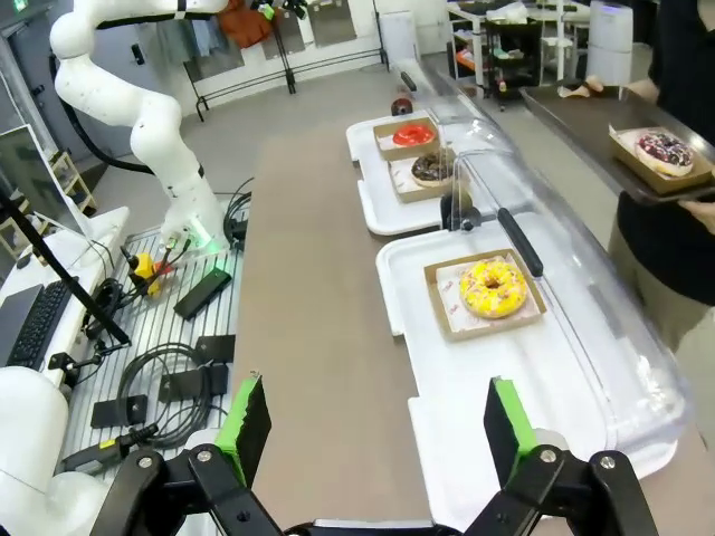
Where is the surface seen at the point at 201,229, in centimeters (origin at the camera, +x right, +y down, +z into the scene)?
(-41.1, -12.4, 99.5)

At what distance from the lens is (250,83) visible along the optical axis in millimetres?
4003

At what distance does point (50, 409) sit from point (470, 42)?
3634 millimetres

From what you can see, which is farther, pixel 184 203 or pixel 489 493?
pixel 184 203

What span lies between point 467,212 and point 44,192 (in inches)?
41.32

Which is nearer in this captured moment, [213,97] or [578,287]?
[578,287]

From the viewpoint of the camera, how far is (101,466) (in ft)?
2.000

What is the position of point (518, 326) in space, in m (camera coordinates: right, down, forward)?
(0.217, 0.067, 0.521)

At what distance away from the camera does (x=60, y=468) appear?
1.966 ft

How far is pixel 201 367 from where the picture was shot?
29.04 inches

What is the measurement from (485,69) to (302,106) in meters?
1.688

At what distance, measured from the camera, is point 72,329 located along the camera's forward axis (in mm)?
840

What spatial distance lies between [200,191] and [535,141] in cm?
230.8

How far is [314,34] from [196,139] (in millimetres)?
1683

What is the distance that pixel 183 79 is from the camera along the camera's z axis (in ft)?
12.232

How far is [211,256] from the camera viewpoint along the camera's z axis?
1005mm

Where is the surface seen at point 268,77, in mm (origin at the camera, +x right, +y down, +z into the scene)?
(-1000, -2195, 4011)

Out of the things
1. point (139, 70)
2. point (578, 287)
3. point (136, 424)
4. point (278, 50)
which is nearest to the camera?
point (578, 287)

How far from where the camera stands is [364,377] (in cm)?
52.6

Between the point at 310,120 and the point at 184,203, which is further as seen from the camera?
the point at 310,120

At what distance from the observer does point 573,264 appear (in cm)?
34.3

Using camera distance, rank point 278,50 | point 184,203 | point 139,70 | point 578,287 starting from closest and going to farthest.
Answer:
point 578,287, point 184,203, point 139,70, point 278,50

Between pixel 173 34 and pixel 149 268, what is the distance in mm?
3637
